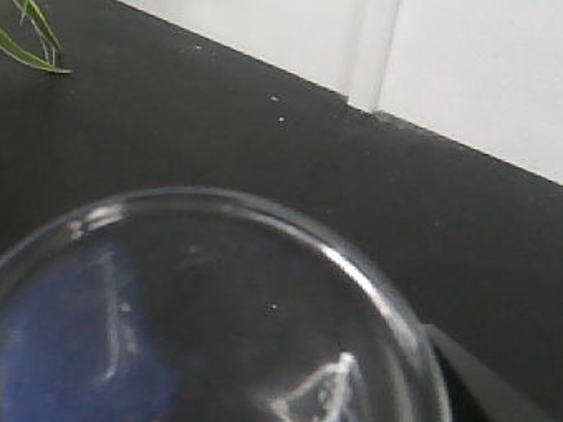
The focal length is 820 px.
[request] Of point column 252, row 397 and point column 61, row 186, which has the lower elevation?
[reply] point column 61, row 186
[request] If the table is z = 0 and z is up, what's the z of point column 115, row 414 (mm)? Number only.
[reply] 291
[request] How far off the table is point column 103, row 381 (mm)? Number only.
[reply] 297
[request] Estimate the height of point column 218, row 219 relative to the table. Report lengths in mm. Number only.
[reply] 317
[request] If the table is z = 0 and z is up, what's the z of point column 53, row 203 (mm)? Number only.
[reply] 0
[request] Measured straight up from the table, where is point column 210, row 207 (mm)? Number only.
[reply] 319
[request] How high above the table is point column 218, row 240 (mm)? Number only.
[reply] 315
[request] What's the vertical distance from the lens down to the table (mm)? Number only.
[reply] 387
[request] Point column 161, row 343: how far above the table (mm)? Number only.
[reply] 302
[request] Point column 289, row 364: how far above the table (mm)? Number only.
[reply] 300
